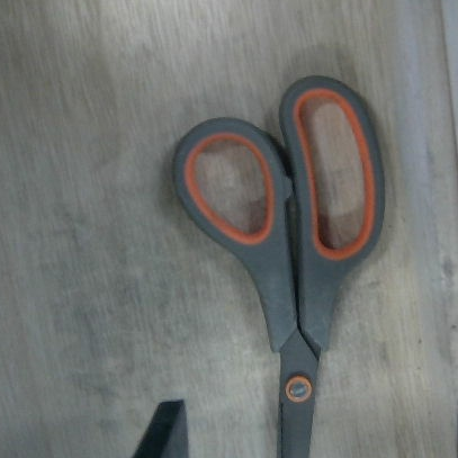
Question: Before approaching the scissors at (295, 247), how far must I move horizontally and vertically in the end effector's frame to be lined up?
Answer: 0.3 inches to the left, 1.7 inches up

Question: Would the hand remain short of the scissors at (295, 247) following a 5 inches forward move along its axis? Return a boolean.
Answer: False

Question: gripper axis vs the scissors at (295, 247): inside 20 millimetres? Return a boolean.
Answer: False

